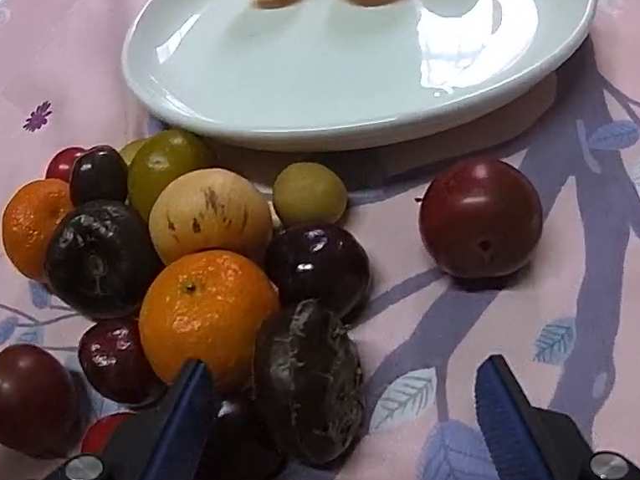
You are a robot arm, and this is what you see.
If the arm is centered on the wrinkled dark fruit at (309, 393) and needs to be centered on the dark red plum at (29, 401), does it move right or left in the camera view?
left
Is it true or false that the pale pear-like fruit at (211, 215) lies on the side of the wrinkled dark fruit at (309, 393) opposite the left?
false
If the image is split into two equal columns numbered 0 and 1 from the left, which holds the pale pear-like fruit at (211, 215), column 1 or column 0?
column 0
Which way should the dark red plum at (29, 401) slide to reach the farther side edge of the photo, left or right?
right
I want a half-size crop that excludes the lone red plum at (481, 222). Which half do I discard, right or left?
right
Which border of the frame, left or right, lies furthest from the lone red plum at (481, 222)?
left
